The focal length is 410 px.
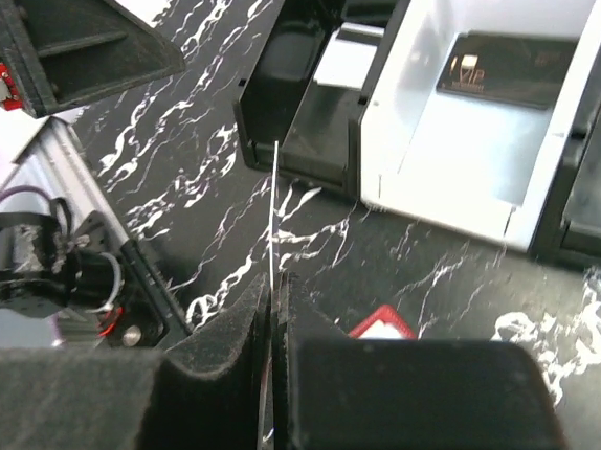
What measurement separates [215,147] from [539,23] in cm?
31.1

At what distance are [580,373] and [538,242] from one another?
0.286ft

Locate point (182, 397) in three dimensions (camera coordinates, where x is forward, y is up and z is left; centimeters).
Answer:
(4.3, -1.8, 1.2)

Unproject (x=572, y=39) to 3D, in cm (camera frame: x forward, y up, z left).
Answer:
(30.5, 13.7, -20.1)

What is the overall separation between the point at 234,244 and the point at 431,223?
18.6cm

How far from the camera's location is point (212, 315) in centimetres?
39.0

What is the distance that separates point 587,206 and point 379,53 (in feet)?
0.58

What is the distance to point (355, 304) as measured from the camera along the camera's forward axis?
331 millimetres

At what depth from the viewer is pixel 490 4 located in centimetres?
30.8

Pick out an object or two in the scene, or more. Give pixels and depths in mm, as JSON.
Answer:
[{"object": "dark card", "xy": [506, 67], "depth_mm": 322}]

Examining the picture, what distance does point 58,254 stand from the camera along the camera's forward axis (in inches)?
14.21

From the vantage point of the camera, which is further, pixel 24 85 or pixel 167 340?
pixel 167 340

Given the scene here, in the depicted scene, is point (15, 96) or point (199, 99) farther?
point (199, 99)

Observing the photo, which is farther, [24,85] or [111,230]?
[111,230]

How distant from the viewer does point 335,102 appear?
0.39 metres

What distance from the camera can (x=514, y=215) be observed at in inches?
10.09

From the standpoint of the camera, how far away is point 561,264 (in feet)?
0.91

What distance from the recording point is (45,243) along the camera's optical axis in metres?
0.35
